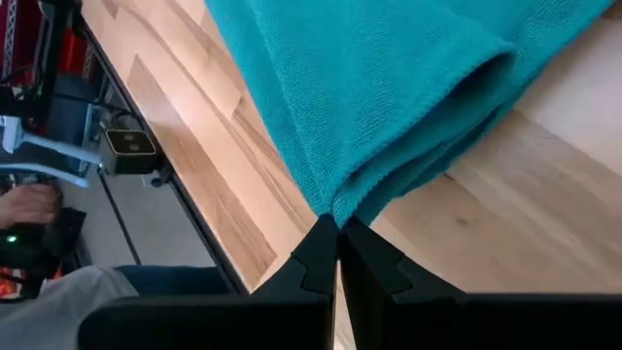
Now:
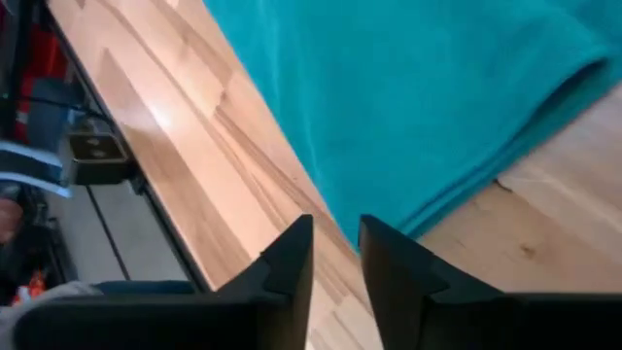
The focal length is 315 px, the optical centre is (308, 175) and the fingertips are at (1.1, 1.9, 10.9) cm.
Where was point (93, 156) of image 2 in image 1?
[129, 149]
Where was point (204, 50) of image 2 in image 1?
[225, 62]
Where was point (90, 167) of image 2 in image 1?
[127, 159]
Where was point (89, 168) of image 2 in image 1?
[126, 160]
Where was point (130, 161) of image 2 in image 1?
[159, 155]
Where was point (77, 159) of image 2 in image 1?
[117, 152]
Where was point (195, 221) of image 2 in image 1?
[217, 206]
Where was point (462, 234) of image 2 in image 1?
[418, 210]
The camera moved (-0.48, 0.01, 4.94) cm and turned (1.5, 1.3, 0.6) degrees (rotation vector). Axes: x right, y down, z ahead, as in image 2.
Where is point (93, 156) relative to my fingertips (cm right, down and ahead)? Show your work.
Same point in image 1: (129, 149)
Lens distortion: small
Corrected for the turn = (129, 149) rotated by (-1.5, -1.3, -0.6) degrees = (120, 159)
Parallax in x = 120 - 93 = 27 px
Pixels from centre = 120 - 308 = -188 px
Depth = (focal length × move right - pixels from centre × move ahead) / parallax = (315 × (-0.48) - (-188) × 4.94) / 27 = (-151.2 - (-928.72)) / 27 = 777.52 / 27 = 28.8 cm
Right of the camera ≈ -19.9 cm
Down from the camera ≈ -1.8 cm
Offset = (right, down, depth) - fingertips = (-19.9, -1.8, 28.8) - (1.1, 1.9, 10.9) = (-21.0, -3.7, 17.9) cm
Between the fingers? no
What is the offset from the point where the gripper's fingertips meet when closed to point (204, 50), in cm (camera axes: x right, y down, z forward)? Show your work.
Same point in image 1: (225, 62)
Lens distortion: small
Corrected for the turn = (225, 62) rotated by (-1.5, -1.3, -0.6) degrees = (217, 71)
Parallax in y = 71 - 50 = 21 px
Pixels from centre = 71 - 175 = -104 px
Depth = (focal length × move down - pixels from centre × move ahead) / parallax = (315 × 0.01 - (-104) × 4.94) / 21 = (3.15 - (-513.76)) / 21 = 516.91 / 21 = 24.6 cm
Right of the camera ≈ -8.2 cm
Down from the camera ≈ -9.9 cm
Offset = (right, down, depth) - fingertips = (-8.2, -9.9, 24.6) - (1.1, 1.9, 10.9) = (-9.3, -11.8, 13.7) cm
Between the fingers? no
